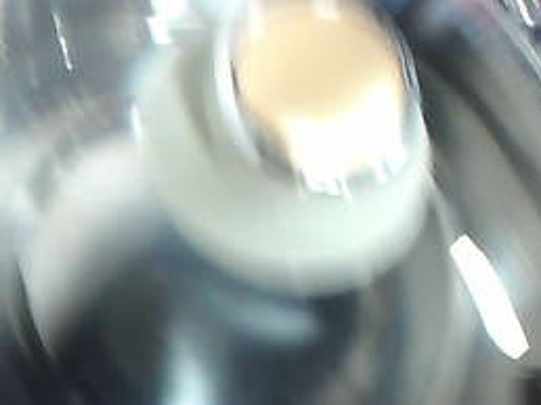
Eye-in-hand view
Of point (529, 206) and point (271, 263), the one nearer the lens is point (271, 263).
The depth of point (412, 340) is 0.344 m.
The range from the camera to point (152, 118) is 0.220 m.
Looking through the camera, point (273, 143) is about 0.197 m away.
